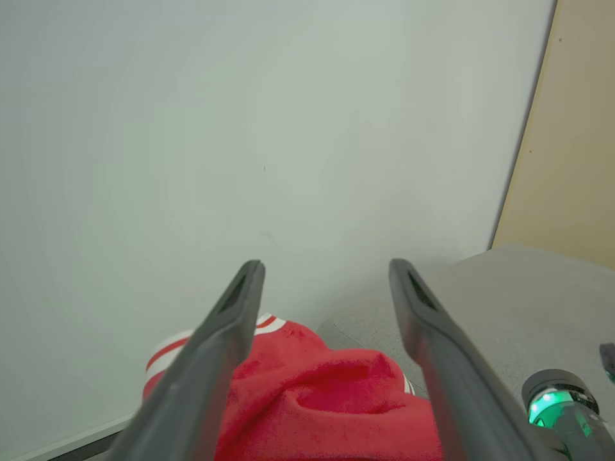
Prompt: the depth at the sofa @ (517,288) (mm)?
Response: roughly 744 mm

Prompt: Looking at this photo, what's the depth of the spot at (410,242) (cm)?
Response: roughly 116.7 cm

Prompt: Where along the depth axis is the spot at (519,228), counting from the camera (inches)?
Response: roughly 52.4 in

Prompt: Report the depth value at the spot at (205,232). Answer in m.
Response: roughly 0.667 m

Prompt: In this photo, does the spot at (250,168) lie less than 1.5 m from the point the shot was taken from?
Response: yes

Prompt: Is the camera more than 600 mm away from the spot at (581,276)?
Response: yes

